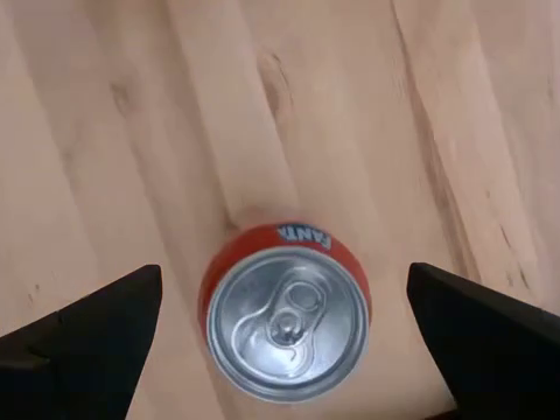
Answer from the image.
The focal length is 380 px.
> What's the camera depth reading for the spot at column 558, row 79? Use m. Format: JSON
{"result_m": 0.247}
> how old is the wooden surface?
can't tell its age from a photo.
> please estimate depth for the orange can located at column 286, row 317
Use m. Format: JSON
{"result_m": 0.118}
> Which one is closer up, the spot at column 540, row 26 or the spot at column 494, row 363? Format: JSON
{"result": "spot at column 494, row 363"}
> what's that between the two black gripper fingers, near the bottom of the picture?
it's a fanta can seen from above.
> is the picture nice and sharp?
not really, it's a bit soft
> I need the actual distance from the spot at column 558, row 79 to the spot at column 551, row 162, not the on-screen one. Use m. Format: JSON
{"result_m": 0.052}
